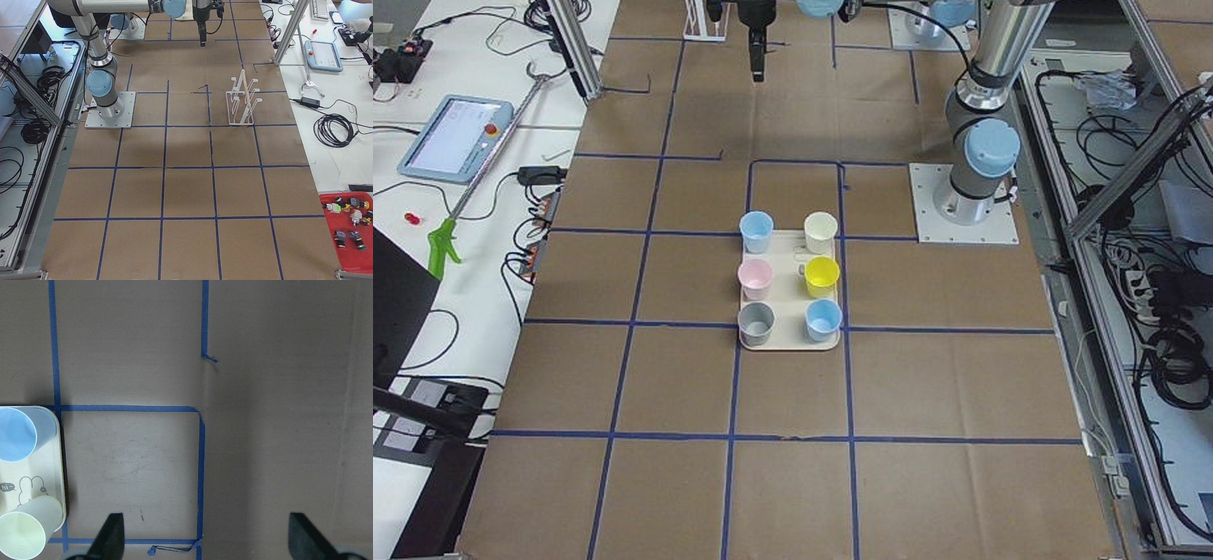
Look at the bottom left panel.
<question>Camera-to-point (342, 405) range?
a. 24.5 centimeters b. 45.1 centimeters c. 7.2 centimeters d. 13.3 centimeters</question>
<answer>b. 45.1 centimeters</answer>
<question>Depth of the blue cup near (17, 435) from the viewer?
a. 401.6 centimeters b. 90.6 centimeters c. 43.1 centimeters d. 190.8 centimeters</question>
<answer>c. 43.1 centimeters</answer>
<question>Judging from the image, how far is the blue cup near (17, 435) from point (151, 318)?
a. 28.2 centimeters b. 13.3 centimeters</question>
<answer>a. 28.2 centimeters</answer>
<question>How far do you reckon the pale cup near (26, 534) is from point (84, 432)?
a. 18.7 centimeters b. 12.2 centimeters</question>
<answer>a. 18.7 centimeters</answer>
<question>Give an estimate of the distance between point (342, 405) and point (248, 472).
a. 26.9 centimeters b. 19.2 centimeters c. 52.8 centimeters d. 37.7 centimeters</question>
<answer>b. 19.2 centimeters</answer>
